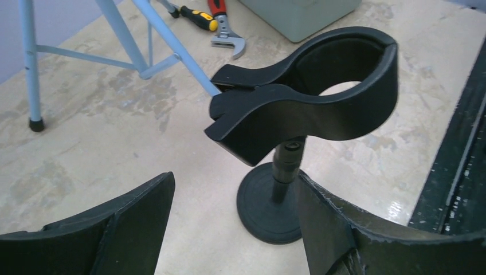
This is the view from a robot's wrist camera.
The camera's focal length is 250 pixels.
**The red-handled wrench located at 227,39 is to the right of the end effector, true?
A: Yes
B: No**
B: No

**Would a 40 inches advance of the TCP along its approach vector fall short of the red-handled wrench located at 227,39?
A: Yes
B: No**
B: No

